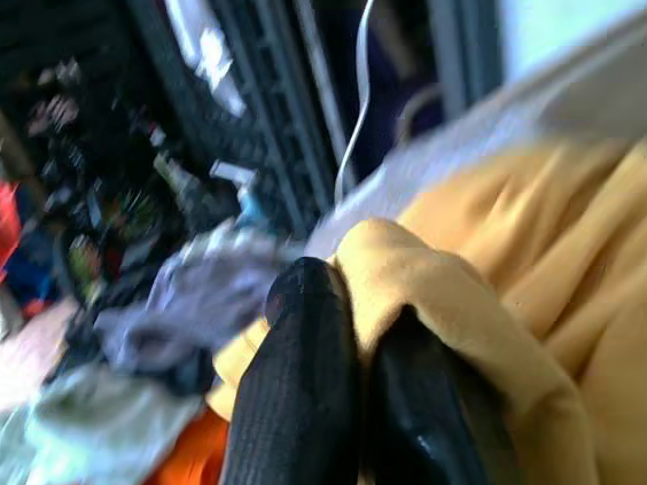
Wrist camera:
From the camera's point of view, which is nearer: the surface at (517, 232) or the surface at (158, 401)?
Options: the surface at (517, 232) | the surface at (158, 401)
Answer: the surface at (517, 232)
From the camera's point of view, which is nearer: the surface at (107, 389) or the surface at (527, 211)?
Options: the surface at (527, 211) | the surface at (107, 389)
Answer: the surface at (527, 211)
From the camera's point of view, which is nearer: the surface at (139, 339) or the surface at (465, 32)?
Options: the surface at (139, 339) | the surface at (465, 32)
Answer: the surface at (139, 339)
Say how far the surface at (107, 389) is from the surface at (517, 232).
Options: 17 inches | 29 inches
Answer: 17 inches
